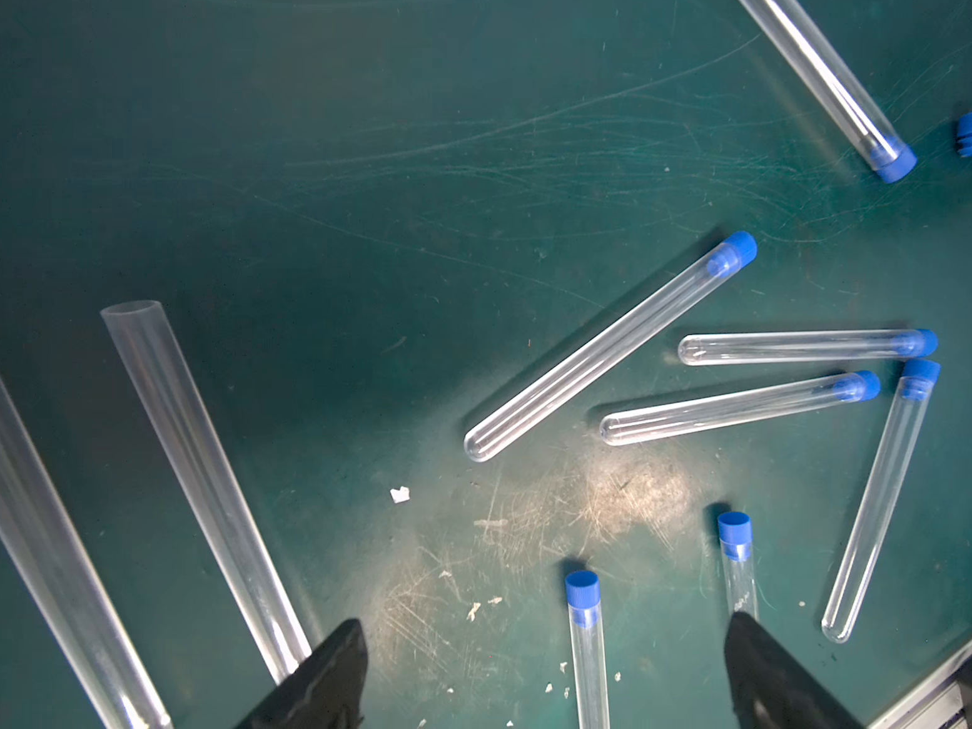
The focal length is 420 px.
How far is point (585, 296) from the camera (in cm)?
18.7
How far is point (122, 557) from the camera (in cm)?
14.8
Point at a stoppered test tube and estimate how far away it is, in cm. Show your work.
Pixel: (921, 373)
Endpoints: (831, 640), (925, 359)
Size in the image = √((925 - 831)² + (640 - 359)²) = 296 px
Real size ≈ 16.3 cm
Distance = focal length · real size / size in the image = 420 · 16.3 / 296 = 23.1 cm
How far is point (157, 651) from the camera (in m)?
0.154
